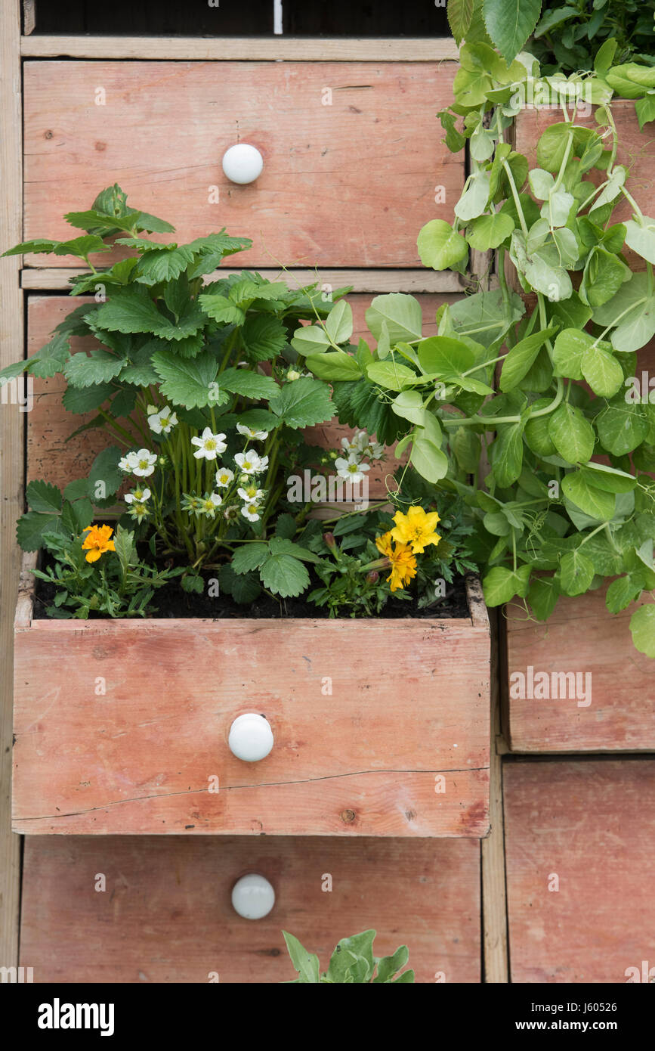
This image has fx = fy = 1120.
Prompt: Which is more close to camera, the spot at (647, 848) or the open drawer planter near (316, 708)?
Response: That's the open drawer planter near (316, 708).

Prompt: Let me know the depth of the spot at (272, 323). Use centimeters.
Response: Close to 85.9 cm.

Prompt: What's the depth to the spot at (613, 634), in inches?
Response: Somewhere near 39.2 in.

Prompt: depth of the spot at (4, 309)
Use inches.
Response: 39.4 in.

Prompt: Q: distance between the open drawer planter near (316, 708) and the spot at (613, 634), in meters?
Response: 0.294 m or so.

